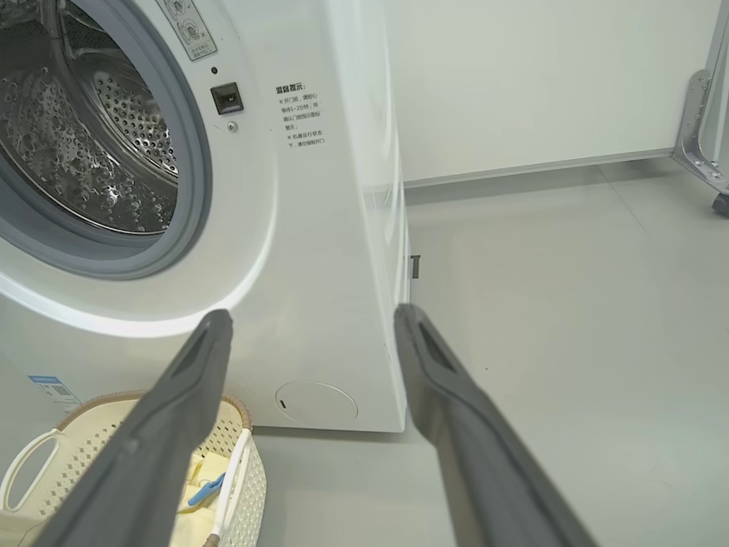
Operator: Please report the distance between the lens and the basket located at x=85, y=440.
Robot: 20.7 in
Operator: Which of these two is further from the camera: pixel x=273, y=261, the castor leg located at x=701, y=166?
Robot: the castor leg located at x=701, y=166
Operator: Of pixel x=256, y=208 and pixel x=58, y=489, is the latter farther from the camera?
Robot: yes
Operator: pixel x=564, y=6 or pixel x=2, y=350 nearer to camera
Robot: pixel x=2, y=350
Operator: depth from camera for pixel x=528, y=261
Robot: 32.8 in
